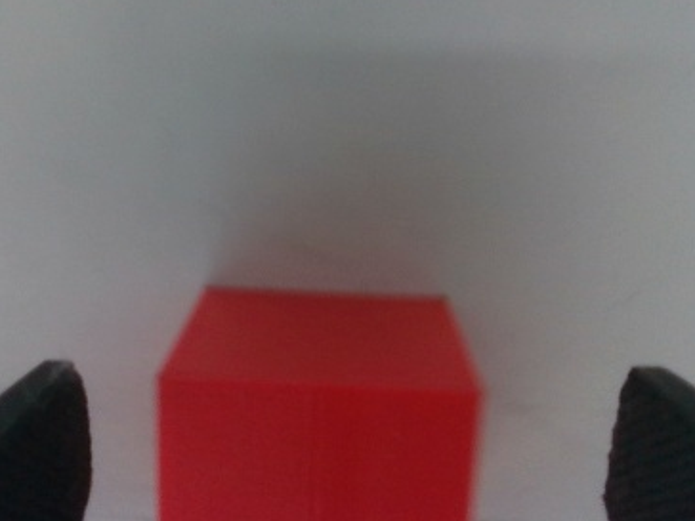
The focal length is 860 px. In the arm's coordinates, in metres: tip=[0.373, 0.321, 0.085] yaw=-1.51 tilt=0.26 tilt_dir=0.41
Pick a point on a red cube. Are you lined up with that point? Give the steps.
Red cube: pixel (317, 409)
Spot straight below the gripper: (355, 373)
Gap right in the picture ~ -0.005 m
Gap up in the picture ~ -0.007 m
Picture right, in the arm's axes = (cos(yaw), sin(yaw)) = (cos(-1.51), sin(-1.51)) = (0.061, -0.998)
Picture up, in the arm's axes = (-sin(yaw), cos(yaw)) = (0.998, 0.061)
Move = gap right * picture right + gap up * picture up = -0.005 * (0.061, -0.998) + (-0.007) * (0.998, 0.061) = (-0.007, 0.005) m
New position = tip + move = (0.373, 0.321) + (-0.007, 0.005) = (0.366, 0.326) m
Distance to move = sqrt((-0.007)**2 + 0.005**2) = 0.009 m
Lined up (within 0.02 m)? 0.009 < 0.02, so yes
